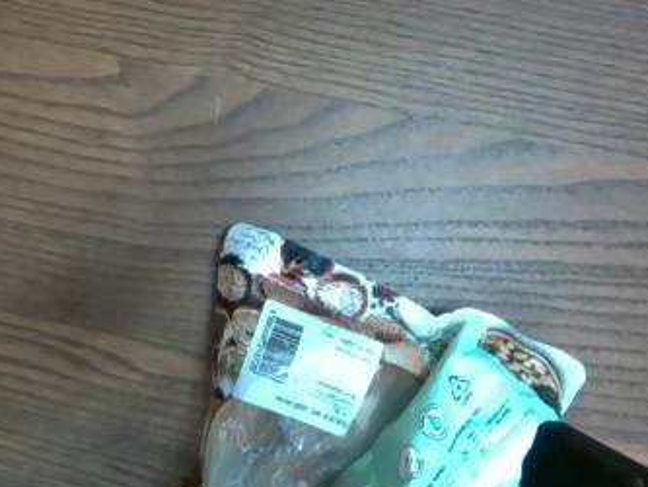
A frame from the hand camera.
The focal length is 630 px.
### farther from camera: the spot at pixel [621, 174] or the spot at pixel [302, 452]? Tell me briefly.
The spot at pixel [621, 174], it's more distant.

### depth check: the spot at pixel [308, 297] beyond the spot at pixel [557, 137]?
No.

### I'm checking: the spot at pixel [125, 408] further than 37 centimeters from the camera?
No.

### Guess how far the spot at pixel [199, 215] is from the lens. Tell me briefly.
27.5 centimeters from the camera.

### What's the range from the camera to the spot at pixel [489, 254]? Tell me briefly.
It's roughly 29.0 centimeters from the lens.

